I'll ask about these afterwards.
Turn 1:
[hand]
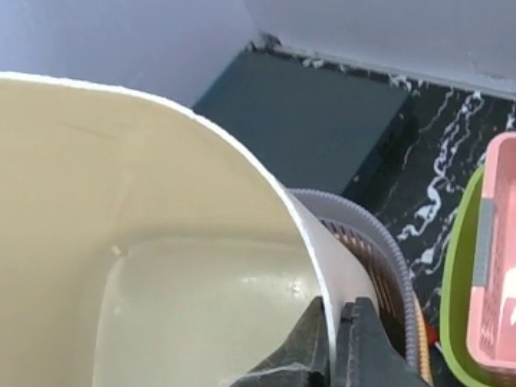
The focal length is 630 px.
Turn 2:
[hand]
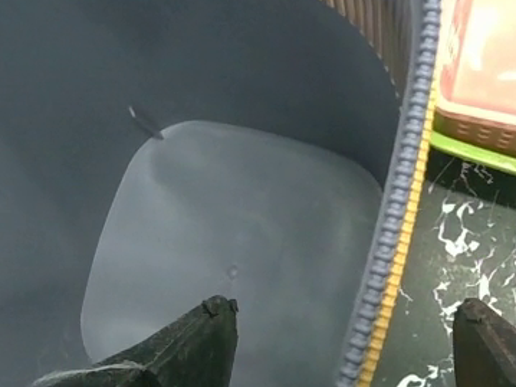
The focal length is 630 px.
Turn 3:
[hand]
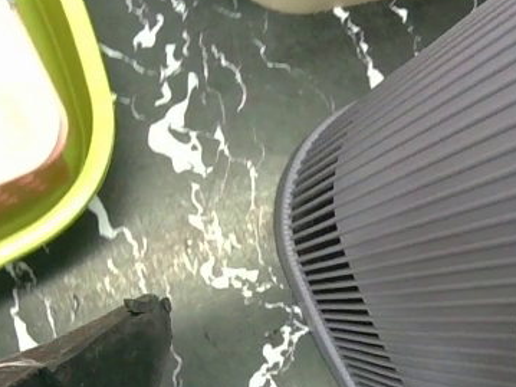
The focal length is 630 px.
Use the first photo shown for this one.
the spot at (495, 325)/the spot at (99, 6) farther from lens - The spot at (99, 6).
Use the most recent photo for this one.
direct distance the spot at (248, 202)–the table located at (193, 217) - 3.2 centimeters.
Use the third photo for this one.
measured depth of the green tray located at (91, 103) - 28.1 centimeters.
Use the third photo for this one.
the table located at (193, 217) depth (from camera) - 36.1 centimeters.
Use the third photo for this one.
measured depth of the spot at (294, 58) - 38.3 centimeters.
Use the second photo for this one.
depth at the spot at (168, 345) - 11.1 centimeters.
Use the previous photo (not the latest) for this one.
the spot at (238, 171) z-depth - 43.7 centimeters.
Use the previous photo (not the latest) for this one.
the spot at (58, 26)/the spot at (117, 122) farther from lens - The spot at (117, 122).
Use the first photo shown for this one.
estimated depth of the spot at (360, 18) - 87.4 centimeters.
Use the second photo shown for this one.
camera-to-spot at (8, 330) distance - 37.4 centimeters.
